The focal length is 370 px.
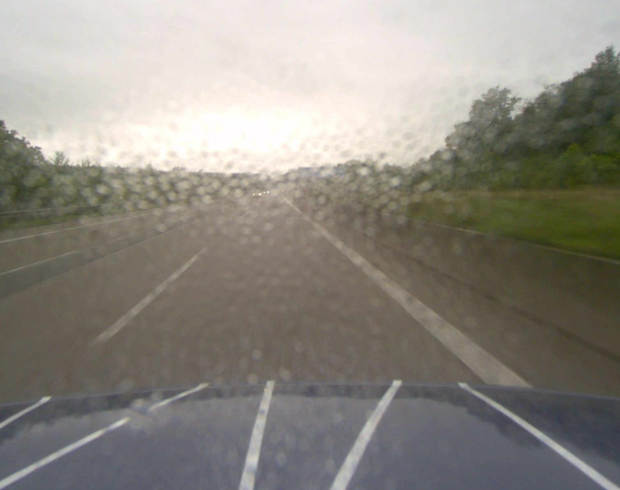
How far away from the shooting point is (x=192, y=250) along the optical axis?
10.4 meters

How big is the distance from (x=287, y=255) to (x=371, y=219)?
369 centimetres

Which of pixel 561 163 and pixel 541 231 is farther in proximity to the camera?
pixel 561 163

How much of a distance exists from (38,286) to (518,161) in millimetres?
66435

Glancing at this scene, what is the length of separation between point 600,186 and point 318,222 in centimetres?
3519

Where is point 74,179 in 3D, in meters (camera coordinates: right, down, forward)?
(-23.18, -6.35, 33.85)

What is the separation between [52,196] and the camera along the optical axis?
83.4ft

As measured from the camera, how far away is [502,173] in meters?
56.8

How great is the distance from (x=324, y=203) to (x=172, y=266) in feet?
51.5

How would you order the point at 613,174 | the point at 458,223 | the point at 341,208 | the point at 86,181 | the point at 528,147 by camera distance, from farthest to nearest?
the point at 528,147
the point at 613,174
the point at 86,181
the point at 341,208
the point at 458,223

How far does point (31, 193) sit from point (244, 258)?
22.2m

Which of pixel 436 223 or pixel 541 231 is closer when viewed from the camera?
pixel 541 231

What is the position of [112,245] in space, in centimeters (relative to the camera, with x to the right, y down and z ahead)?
(-644, 2, 1155)

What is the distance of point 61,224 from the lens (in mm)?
19574

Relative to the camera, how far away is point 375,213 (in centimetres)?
1203

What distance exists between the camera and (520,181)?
50.5m

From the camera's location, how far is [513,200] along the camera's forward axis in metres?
41.0

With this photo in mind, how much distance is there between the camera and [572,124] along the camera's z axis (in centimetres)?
5374

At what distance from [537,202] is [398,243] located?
34.3 metres

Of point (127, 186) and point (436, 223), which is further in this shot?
point (127, 186)

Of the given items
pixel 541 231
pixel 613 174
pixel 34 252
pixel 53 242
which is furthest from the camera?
pixel 613 174

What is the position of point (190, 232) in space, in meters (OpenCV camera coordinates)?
(-4.93, -0.53, 14.83)

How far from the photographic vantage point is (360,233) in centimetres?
1280
